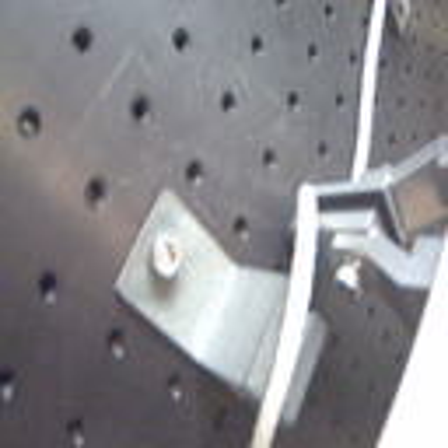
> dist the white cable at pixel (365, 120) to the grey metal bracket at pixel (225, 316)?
112 mm
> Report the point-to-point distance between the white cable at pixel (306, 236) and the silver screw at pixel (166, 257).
43 mm
